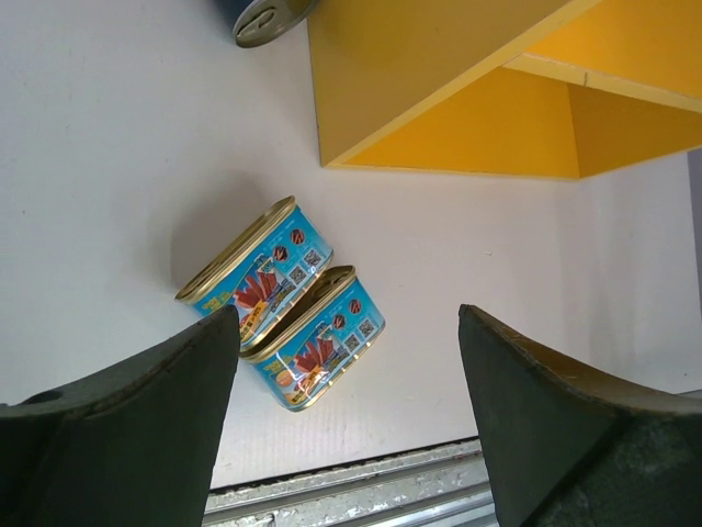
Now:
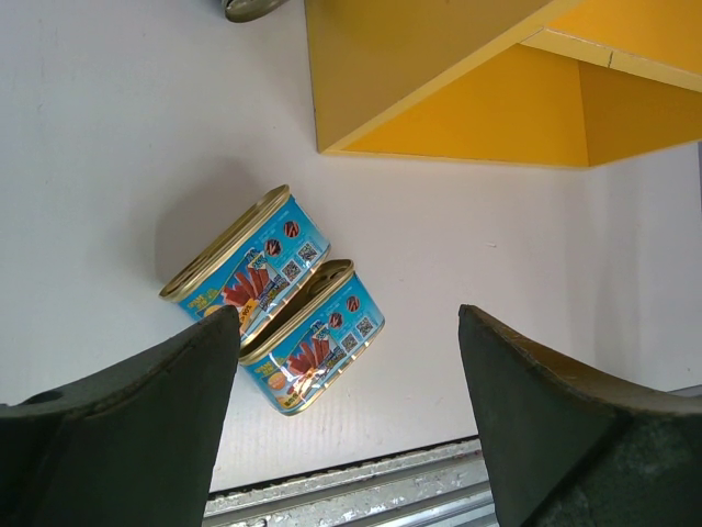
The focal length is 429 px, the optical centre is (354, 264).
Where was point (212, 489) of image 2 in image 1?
[221, 485]
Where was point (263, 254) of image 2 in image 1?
[272, 259]
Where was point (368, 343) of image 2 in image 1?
[369, 343]
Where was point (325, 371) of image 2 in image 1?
[329, 369]
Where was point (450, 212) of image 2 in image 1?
[446, 221]
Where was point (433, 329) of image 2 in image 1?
[432, 333]
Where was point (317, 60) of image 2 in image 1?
[320, 81]
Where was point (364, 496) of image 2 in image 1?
[367, 494]
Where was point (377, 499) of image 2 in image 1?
[380, 496]
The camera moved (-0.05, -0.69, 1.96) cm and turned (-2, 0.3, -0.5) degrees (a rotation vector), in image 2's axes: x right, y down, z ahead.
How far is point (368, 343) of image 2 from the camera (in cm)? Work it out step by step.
Same point in image 1: (369, 343)
Lens distortion: small
Corrected for the turn = (369, 343) rotated by (2, -0.3, 0.5) degrees = (366, 328)
Parallax in y = 328 - 343 = -15 px
Pixels from centre = 328 - 264 = 64 px
Depth = (focal length * move down - pixels from centre * move ahead) / parallax = (429 * (-0.69) - 64 * 1.96) / (-15) = (-296.01 - 125.44) / (-15) = -421.45 / (-15) = 28.1 cm
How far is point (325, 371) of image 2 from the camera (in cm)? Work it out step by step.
Same point in image 1: (329, 369)
Lens distortion: small
Corrected for the turn = (329, 369) rotated by (2, -0.3, 0.5) degrees = (326, 353)
Parallax in y = 353 - 371 = -18 px
Pixels from centre = 353 - 264 = 89 px
Depth = (focal length * move down - pixels from centre * move ahead) / parallax = (429 * (-0.69) - 89 * 1.96) / (-18) = (-296.01 - 174.44) / (-18) = -470.45 / (-18) = 26.1 cm
